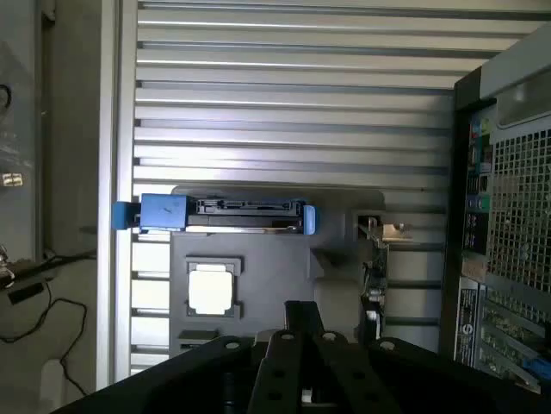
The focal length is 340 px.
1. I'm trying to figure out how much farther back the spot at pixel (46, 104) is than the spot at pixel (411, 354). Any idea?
About 104.2 centimeters further away.
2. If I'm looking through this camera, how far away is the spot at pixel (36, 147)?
Maybe 107.9 centimeters.
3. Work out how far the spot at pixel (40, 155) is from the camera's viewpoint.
Estimated at 110.5 centimeters.
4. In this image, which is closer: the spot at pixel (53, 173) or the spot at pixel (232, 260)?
The spot at pixel (232, 260) is closer to the camera.
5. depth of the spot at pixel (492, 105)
Somewhere near 29.0 centimeters.
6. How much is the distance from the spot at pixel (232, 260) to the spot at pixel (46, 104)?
I get 116.4 centimeters.
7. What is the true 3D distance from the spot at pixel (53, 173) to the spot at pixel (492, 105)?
They're about 133.0 centimeters apart.
